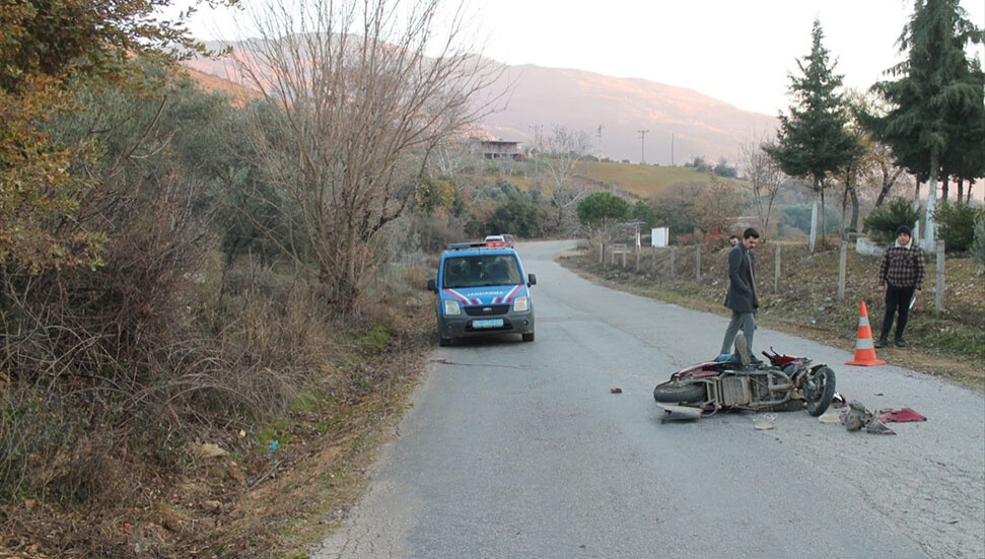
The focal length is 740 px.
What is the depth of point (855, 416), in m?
6.73
